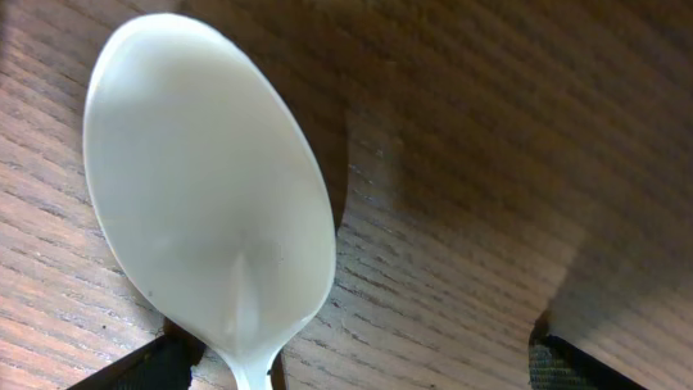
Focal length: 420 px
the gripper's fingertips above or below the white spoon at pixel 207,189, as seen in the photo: below
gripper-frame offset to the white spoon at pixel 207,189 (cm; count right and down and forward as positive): (-2.4, -4.5, -0.6)
